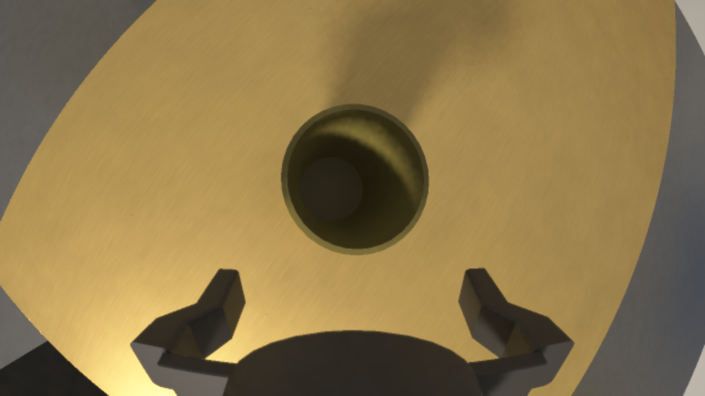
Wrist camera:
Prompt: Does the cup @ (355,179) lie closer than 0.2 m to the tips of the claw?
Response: Yes.

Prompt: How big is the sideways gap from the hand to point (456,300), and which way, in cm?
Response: Right: 8.9 cm.

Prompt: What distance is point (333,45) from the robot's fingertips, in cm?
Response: 19.8 cm.

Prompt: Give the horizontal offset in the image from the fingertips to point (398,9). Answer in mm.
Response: Right: 42 mm.

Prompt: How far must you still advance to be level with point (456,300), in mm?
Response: 97 mm.

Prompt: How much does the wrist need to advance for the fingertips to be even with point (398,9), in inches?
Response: 7.9 in.

